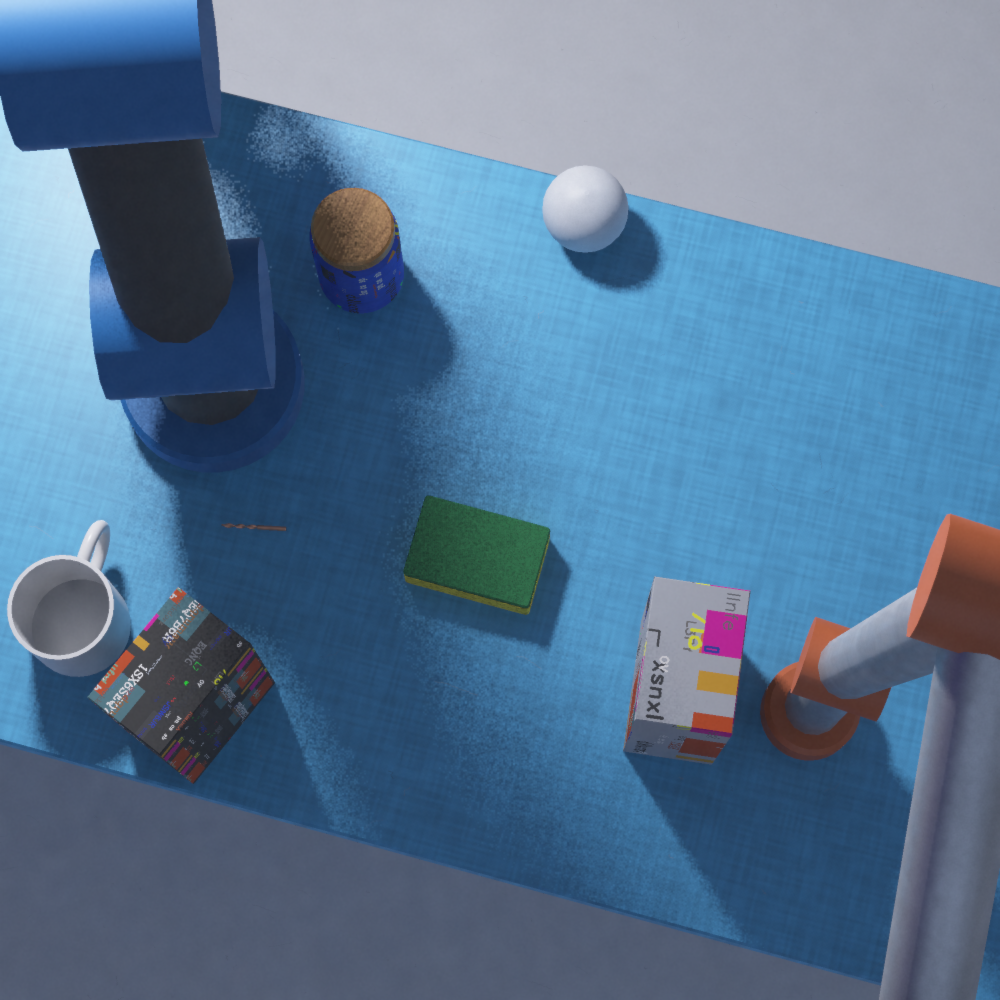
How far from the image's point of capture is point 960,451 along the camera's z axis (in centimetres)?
172.0

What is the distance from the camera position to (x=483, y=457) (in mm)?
1721

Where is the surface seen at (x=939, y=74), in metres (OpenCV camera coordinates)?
(0.494, -0.479, 2.513)

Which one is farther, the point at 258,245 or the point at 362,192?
the point at 362,192

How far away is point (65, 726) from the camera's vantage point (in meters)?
1.67

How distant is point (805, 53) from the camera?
2520 millimetres

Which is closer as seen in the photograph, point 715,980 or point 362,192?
point 362,192

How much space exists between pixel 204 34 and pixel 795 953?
0.79m

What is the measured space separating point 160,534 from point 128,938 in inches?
28.59

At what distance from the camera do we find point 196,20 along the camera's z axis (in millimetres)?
1261

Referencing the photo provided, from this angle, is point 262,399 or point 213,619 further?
point 262,399

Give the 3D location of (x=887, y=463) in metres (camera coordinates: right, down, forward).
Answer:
(0.298, -0.028, 1.718)

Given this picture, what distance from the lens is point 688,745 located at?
1.59 m

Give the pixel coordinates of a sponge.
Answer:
(476, 554)

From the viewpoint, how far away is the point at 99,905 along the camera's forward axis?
2.29 meters

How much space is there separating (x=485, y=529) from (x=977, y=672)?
79.8cm

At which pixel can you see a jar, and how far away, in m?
(357, 250), 1.648 m

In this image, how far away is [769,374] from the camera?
1736mm

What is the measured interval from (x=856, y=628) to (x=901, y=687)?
1.370 feet
